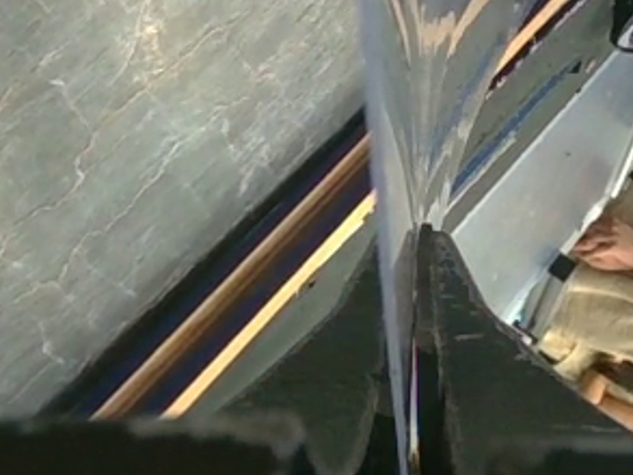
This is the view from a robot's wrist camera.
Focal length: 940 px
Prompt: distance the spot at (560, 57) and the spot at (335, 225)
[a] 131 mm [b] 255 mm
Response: b

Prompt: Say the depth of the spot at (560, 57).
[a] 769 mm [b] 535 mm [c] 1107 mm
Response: b

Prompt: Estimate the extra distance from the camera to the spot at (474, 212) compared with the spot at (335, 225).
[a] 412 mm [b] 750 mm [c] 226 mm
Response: c

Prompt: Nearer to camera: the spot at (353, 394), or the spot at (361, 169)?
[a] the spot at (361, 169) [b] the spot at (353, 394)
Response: b

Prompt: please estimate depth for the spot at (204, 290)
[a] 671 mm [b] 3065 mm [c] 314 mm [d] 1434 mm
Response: c

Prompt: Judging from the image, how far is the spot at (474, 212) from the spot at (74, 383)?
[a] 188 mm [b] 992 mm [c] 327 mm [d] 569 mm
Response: c

